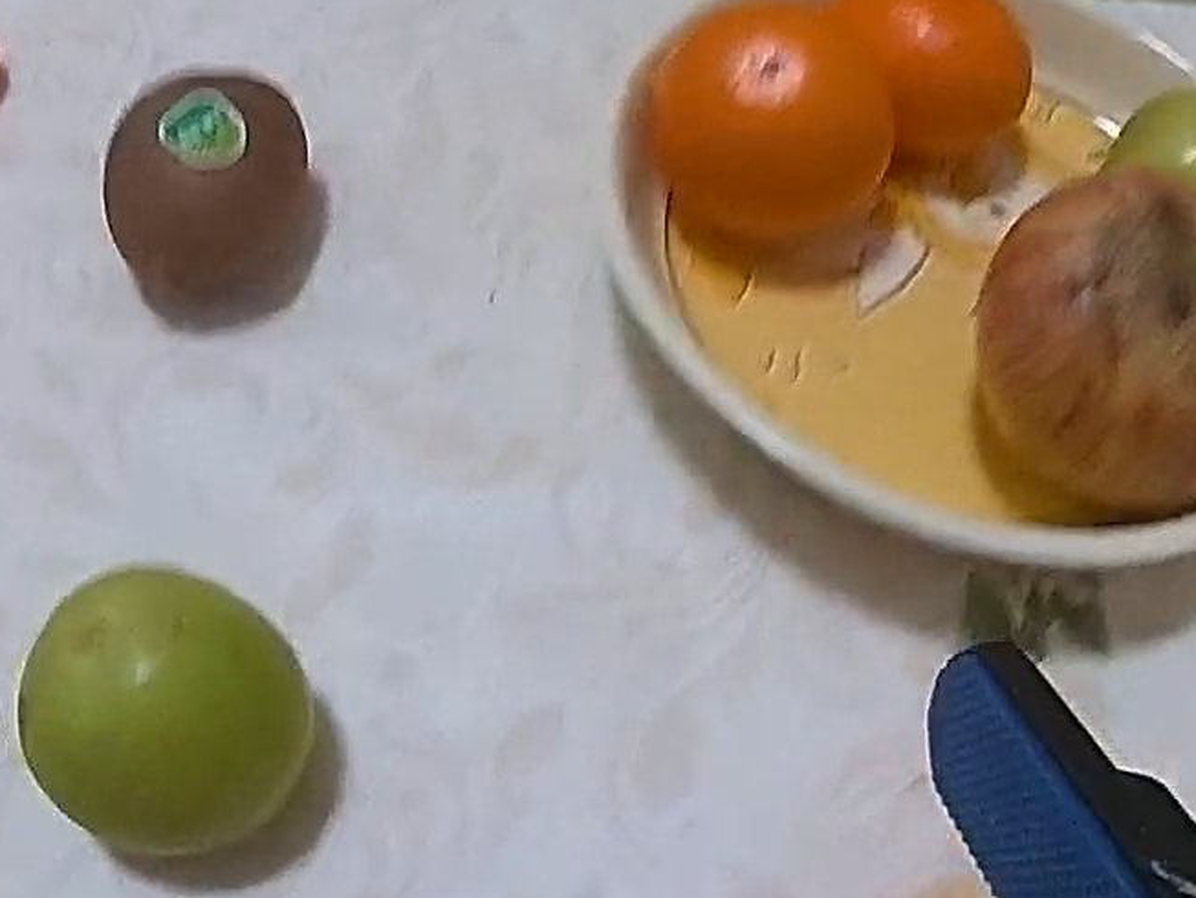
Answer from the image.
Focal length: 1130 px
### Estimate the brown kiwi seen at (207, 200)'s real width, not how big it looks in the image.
52 millimeters

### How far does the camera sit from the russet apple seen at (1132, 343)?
181 millimeters

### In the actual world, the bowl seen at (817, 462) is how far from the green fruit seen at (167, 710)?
124 millimeters

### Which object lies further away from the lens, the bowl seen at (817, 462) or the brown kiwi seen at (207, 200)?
the brown kiwi

